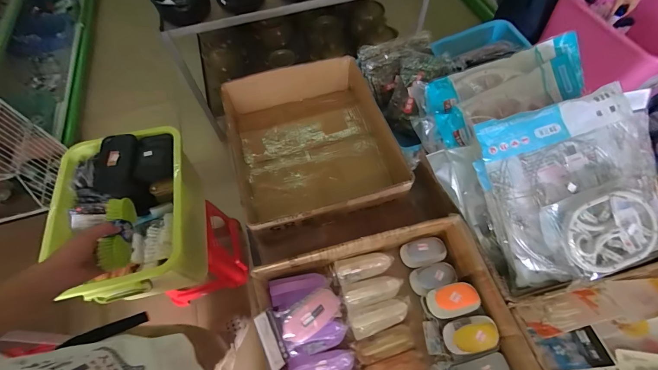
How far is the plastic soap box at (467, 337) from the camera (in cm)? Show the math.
Opposite edges: (442, 335), (499, 335)
Actual size across the view ≈ 11.8 cm
Size in the image = 499 - 442 = 57 px
Focal length ≈ 300 px
Depth = focal length × actual size / size in the image = 300 × 11.8 / 57 = 62.1 cm
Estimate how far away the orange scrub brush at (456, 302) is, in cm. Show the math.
Opposite edges: (428, 309), (477, 292)
Actual size across the view ≈ 11.4 cm
Size in the image = √((477 - 428)² + (309 - 292)²) = 52 px
Depth = focal length × actual size / size in the image = 300 × 11.4 / 52 = 65.8 cm
